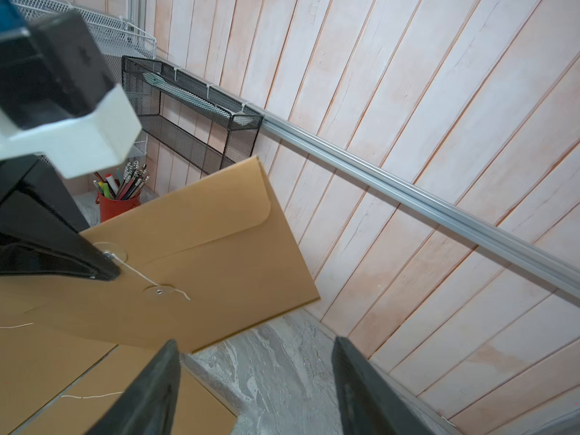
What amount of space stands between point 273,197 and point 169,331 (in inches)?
8.00

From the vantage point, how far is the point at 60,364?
0.356m

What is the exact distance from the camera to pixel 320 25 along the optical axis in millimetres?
489

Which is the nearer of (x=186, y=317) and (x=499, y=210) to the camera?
(x=186, y=317)

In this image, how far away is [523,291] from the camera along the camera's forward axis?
47.6cm

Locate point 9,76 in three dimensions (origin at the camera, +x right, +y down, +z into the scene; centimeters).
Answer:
(-8.0, -3.8, 5.9)

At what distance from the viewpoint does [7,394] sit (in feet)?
1.001

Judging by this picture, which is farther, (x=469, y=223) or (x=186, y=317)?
(x=469, y=223)

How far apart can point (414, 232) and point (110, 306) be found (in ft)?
1.730

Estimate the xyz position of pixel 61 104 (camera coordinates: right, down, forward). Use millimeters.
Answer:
(-72, -34, 68)

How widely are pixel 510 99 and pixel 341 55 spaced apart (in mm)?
280

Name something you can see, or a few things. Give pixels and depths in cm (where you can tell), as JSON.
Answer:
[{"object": "brown file bag", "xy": [212, 263], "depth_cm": 17.9}, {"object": "white string", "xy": [148, 279]}]

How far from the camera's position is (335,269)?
0.632 m

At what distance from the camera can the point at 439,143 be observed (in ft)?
1.548

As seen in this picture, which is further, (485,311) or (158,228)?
(485,311)

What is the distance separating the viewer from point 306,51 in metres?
0.512

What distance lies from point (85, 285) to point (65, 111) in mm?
157

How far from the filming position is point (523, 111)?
0.417 metres
